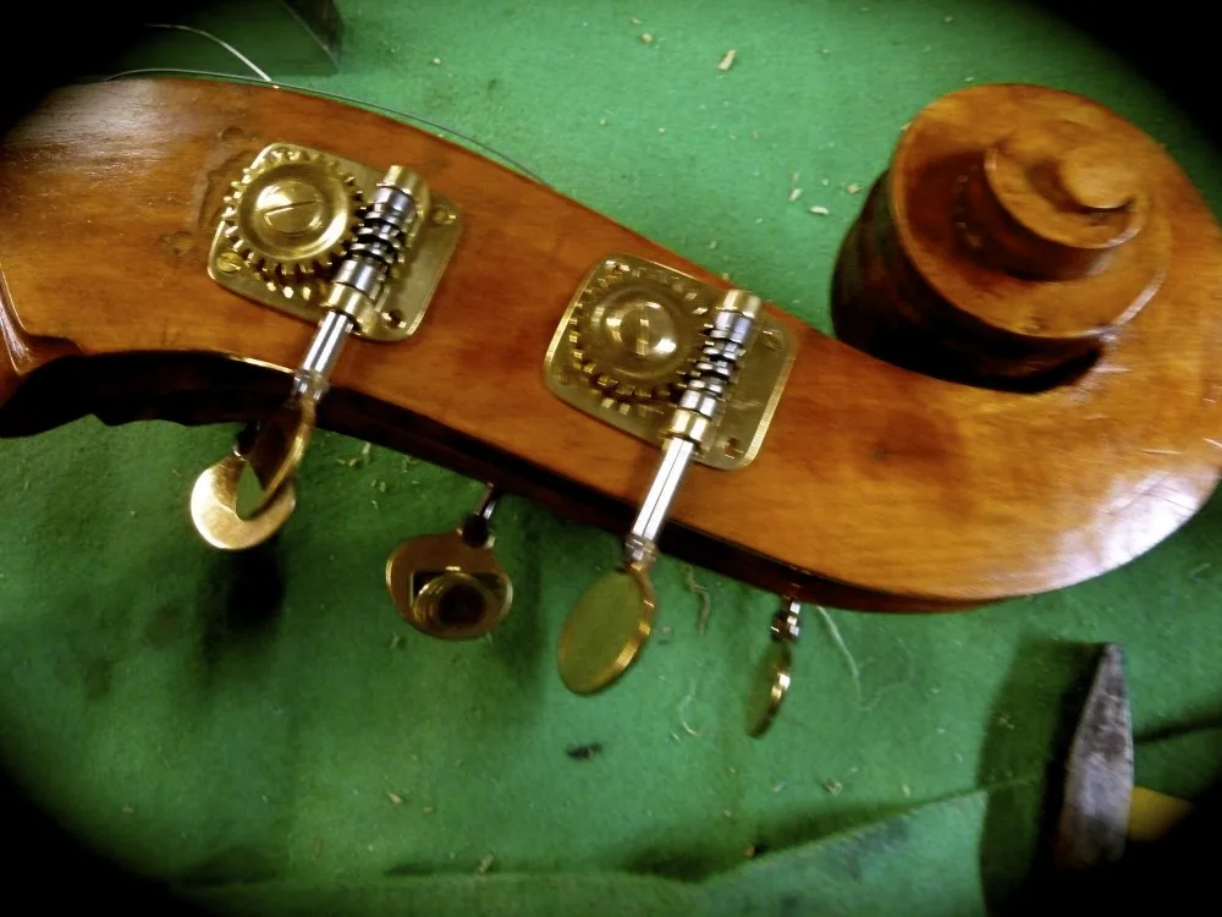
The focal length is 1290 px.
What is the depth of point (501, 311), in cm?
33.3
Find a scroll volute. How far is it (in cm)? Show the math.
Position in the image: (1005, 241)
Opposite edges: (843, 339), (1144, 153)
Size in the image = √((1144 − 843)² + (339 − 153)²) = 354 px
True size ≈ 9.1 cm
Depth = focal length × true size / size in the image = 1290 × 9.1 / 354 = 33.2 cm
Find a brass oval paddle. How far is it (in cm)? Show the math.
Position in the image: (452, 578)
Opposite edges: (418, 630), (497, 494)
Size in the image = √((497 − 418)² + (630 − 494)²) = 157 px
True size ≈ 4.9 cm
Depth = focal length × true size / size in the image = 1290 × 4.9 / 157 = 40.3 cm
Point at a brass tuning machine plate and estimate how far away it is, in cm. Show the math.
Position in the image: (315, 236)
Opposite edges: (223, 212), (442, 268)
Size in the image = √((442 − 223)² + (268 − 212)²) = 226 px
True size ≈ 5.8 cm
Depth = focal length × true size / size in the image = 1290 × 5.8 / 226 = 33.1 cm
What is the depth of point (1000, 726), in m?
0.49
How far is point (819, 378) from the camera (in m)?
0.34
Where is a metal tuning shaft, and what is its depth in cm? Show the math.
Position in the image: (631, 583)
Opposite edges: (579, 693), (748, 294)
Size in the image = √((748 − 579)² + (693 − 294)²) = 433 px
True size ≈ 10.6 cm
Depth = focal length × true size / size in the image = 1290 × 10.6 / 433 = 31.6 cm
